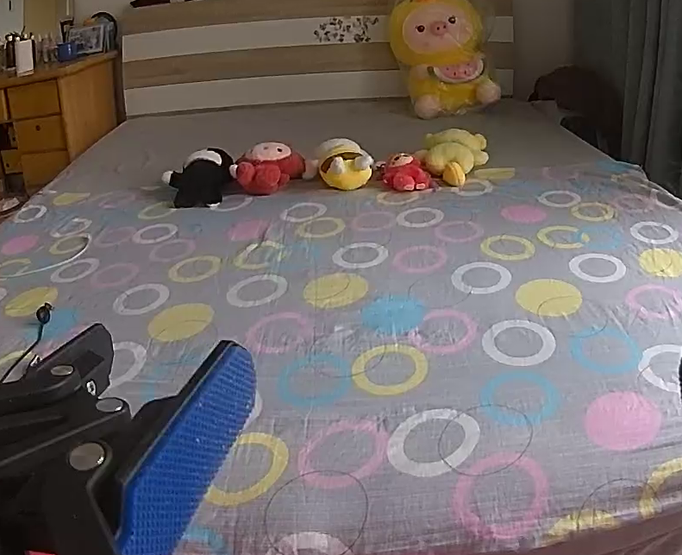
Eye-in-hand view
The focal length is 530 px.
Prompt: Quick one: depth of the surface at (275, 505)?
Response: 52.2 cm.

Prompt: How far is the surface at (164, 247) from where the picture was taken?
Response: 109.5 cm.

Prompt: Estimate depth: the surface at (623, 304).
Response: 76.8 cm.

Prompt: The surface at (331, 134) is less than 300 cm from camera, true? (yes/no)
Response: Yes.

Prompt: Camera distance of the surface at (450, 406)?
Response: 63.3 cm.

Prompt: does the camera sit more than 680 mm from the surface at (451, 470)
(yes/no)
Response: No.

